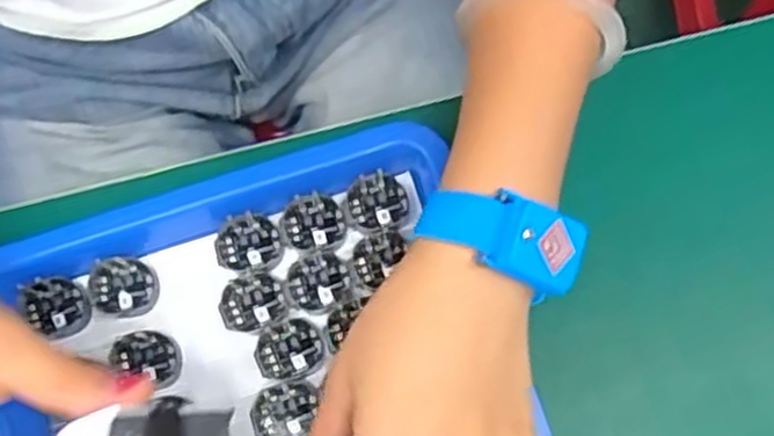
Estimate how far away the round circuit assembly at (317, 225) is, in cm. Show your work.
Edge pixels: (279, 222), (346, 222)
Physical size ≈ 3.0 cm
Apparent size = 346 − 279 = 67 px
Focal length ≈ 820 px
Distance = focal length × physical size / apparent size = 820 × 3.0 / 67 = 36.7 cm
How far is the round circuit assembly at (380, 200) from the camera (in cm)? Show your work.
Edge pixels: (344, 201), (409, 201)
Physical size ≈ 2.8 cm
Apparent size = 409 − 344 = 65 px
Distance = focal length × physical size / apparent size = 820 × 2.8 / 65 = 35.3 cm
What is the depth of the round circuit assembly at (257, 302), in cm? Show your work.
Edge pixels: (218, 305), (288, 305)
Physical size ≈ 3.0 cm
Apparent size = 288 − 218 = 70 px
Distance = focal length × physical size / apparent size = 820 × 3.0 / 70 = 35.1 cm
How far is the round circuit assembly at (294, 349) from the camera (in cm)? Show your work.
Edge pixels: (254, 350), (325, 350)
Physical size ≈ 3.0 cm
Apparent size = 325 − 254 = 71 px
Distance = focal length × physical size / apparent size = 820 × 3.0 / 71 = 34.6 cm
